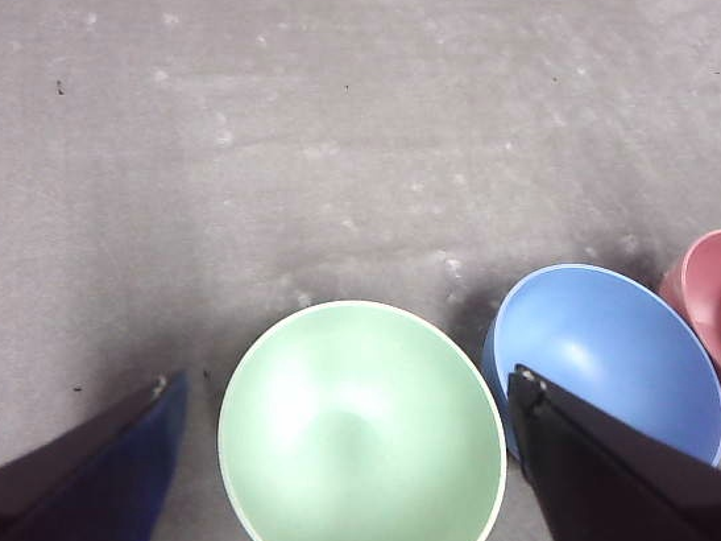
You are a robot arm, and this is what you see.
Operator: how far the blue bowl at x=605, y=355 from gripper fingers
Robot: Looks like 13.5 inches.
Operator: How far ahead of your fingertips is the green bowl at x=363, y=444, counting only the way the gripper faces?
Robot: Around 7.7 inches forward.
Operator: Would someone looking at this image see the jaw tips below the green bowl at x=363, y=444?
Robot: No.
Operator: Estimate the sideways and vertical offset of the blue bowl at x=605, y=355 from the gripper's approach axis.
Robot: The gripper should go 7.0 inches right and 5.3 inches down.
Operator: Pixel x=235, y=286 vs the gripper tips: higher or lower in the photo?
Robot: Pixel x=235, y=286 is higher in the photo.
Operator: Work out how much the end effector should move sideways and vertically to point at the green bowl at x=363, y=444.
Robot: 0.3 inches right and 6.4 inches down, roughly.
